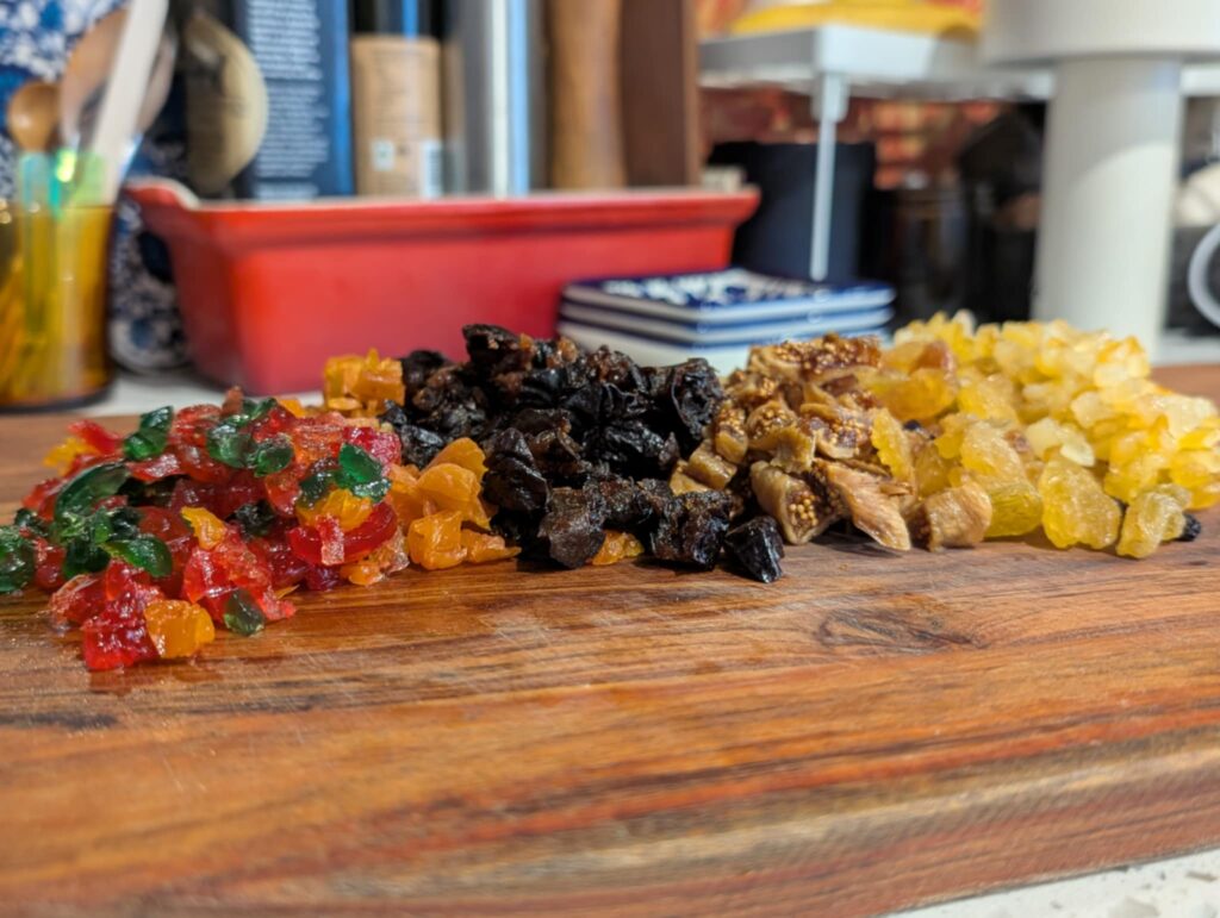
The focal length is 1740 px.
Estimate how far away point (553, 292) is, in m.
0.729
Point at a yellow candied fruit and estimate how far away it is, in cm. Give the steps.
Pixel: (1076, 506)
Edges: (1047, 462), (1106, 547)
Size in pixels = √((1106 - 1047)² + (547 - 462)²) = 103 px
Physical size ≈ 2.9 cm
Distance from the camera = focal length × physical size / size in pixels = 1740 × 2.9 / 103 = 49.0 cm
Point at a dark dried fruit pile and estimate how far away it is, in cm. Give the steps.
Pixel: (578, 450)
Edges: (403, 366), (779, 549)
Size in pixels = √((779 - 403)² + (549 - 366)²) = 418 px
Physical size ≈ 12.1 cm
Distance from the camera = focal length × physical size / size in pixels = 1740 × 12.1 / 418 = 50.4 cm
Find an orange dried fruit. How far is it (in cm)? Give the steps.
Pixel: (454, 492)
Edges: (425, 468), (491, 520)
Size in pixels = √((491 - 425)² + (520 - 468)²) = 84 px
Physical size ≈ 2.3 cm
Distance from the camera = focal length × physical size / size in pixels = 1740 × 2.3 / 84 = 47.6 cm
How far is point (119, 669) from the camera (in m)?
0.410
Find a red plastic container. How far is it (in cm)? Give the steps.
Pixel: (409, 268)
Edges: (180, 293), (755, 205)
Size in pixels = √((755 - 180)² + (293 - 205)²) = 582 px
Physical size ≈ 23.0 cm
Distance from the camera = focal length × physical size / size in pixels = 1740 × 23.0 / 582 = 68.8 cm
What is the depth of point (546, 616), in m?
0.442
